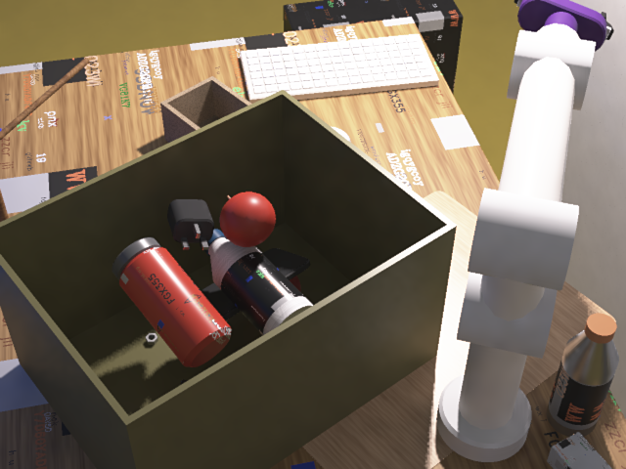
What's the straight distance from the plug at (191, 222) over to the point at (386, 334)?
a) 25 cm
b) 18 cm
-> a)
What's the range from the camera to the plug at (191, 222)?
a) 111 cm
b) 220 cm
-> a)
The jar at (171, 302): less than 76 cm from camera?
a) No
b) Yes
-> a)
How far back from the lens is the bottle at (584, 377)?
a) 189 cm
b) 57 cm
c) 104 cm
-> c)
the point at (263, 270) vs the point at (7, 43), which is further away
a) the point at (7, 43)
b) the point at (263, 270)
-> a)
